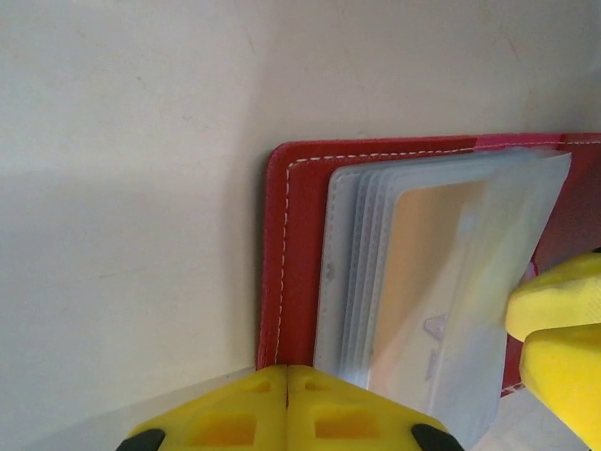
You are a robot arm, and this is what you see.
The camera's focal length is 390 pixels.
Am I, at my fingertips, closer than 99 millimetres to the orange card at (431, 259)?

Yes

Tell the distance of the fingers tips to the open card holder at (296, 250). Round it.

3 centimetres

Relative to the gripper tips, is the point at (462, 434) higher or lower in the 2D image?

Lower

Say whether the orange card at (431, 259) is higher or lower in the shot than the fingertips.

Higher

